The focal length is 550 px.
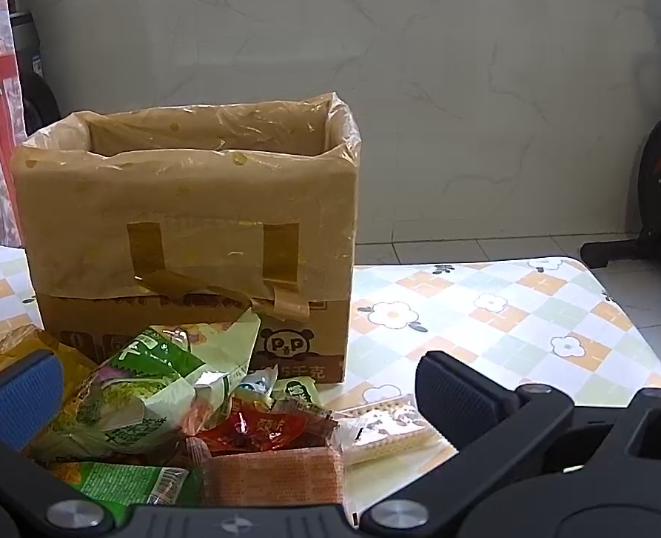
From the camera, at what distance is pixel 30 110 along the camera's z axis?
52.45 inches

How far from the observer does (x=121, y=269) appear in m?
0.449

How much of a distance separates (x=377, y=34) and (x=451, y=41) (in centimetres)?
23.3

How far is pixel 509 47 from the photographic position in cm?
157.4

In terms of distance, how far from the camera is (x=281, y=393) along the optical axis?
0.481 metres

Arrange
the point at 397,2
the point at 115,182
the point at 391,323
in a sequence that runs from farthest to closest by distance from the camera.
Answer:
1. the point at 397,2
2. the point at 391,323
3. the point at 115,182

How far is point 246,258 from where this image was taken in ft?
1.465

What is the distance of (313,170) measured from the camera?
16.17 inches

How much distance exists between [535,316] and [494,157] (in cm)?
124.4

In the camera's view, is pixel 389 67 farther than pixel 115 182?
Yes

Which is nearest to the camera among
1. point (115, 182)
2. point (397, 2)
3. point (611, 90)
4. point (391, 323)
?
point (115, 182)

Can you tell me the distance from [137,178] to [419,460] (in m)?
0.321

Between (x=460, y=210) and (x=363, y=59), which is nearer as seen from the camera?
(x=363, y=59)

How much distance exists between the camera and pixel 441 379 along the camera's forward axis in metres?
0.119

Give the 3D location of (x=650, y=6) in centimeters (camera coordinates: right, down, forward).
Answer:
(114.2, -84.5, 150.6)

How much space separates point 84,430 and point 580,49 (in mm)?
1794

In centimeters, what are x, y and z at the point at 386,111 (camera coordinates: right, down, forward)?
(18.1, -47.9, 165.0)

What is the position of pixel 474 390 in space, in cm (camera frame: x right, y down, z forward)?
(2.9, 2.4, 10.6)

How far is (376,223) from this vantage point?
1.833 m

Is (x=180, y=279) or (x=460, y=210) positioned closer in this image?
(x=180, y=279)

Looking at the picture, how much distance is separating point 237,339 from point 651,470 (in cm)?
37.5

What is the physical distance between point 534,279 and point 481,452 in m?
0.668

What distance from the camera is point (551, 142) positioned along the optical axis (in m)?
1.732
